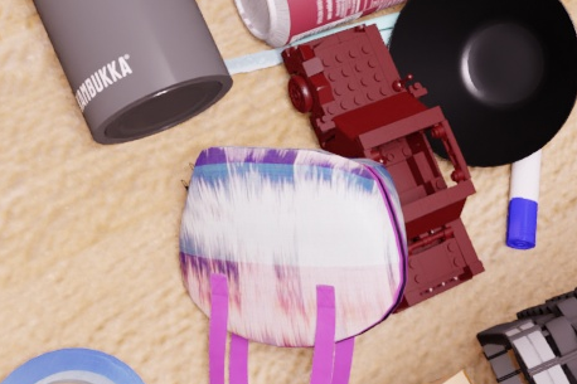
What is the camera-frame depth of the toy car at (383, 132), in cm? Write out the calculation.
Opposite edges: (328, 35), (455, 287)
Actual size across the view: about 16.5 cm
Size in pixels = sqrt((455 - 328)^2 + (287 - 35)^2) = 282 px
Focal length: about 1160 px
Depth = focal length * actual size / size in pixels = 1160 * 16.5 / 282 = 67.9 cm
